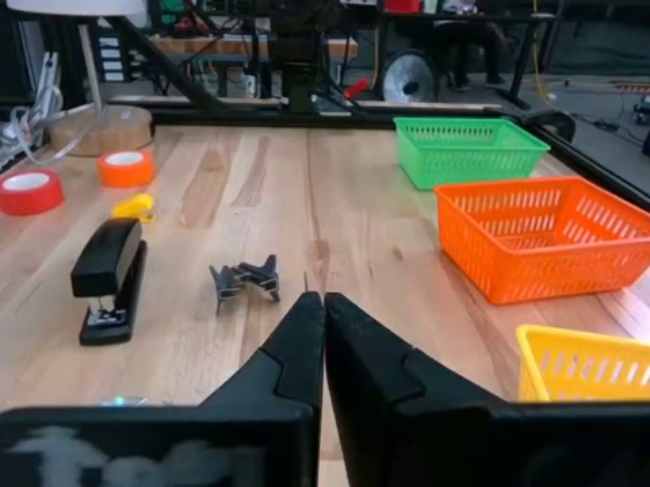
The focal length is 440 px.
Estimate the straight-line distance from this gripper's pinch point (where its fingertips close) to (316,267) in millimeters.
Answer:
266

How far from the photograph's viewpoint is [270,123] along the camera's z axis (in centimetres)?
70.5

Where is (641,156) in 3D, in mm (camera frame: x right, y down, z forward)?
(2216, -615, 3257)

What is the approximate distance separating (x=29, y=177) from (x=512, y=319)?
1.560ft

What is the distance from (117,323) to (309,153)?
1.265ft

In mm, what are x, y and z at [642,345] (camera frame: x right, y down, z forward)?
(160, 52, 235)

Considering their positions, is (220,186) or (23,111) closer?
(220,186)

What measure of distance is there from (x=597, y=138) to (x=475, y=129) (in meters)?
3.600

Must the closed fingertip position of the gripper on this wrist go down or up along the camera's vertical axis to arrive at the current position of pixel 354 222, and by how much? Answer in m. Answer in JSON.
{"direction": "up", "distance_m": 0.039}

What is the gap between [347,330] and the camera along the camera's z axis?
8.5 centimetres

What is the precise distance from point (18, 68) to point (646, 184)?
3.256 m

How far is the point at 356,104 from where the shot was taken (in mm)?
760

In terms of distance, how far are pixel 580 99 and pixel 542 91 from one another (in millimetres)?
346

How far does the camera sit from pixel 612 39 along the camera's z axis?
14.414 ft

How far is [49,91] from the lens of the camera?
579mm

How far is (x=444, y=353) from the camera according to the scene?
0.300 m

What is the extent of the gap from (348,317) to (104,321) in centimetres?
25.1

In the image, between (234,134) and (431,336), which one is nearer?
(431,336)

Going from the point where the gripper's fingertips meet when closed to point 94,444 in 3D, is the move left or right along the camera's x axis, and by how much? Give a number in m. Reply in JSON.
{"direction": "left", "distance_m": 0.021}

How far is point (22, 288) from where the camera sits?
1.058ft

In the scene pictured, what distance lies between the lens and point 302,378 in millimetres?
65

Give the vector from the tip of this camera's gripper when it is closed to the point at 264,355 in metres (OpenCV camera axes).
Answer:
(-0.012, 0.000, -0.037)

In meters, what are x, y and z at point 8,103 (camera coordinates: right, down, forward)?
(-0.525, -0.233, 0.686)

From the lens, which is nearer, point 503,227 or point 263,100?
point 503,227

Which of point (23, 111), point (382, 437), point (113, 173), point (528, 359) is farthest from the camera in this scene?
point (23, 111)

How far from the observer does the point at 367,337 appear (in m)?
0.080

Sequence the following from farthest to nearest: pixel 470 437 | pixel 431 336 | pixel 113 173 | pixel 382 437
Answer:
pixel 113 173 > pixel 431 336 > pixel 382 437 > pixel 470 437
